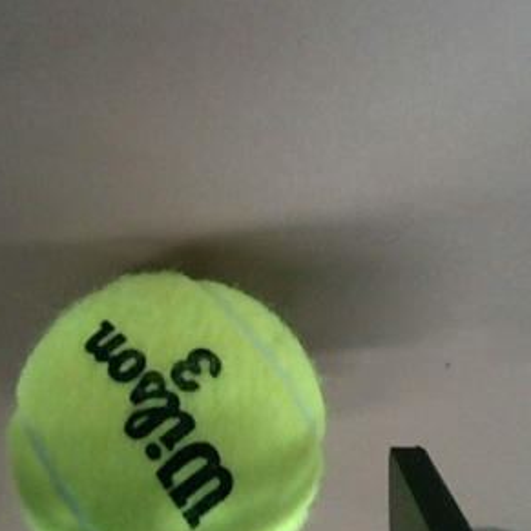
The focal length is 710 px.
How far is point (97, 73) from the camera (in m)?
0.145
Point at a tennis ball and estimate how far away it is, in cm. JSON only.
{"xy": [165, 431], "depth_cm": 12.8}
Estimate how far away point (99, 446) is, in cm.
12.9
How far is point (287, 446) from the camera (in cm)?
13.6
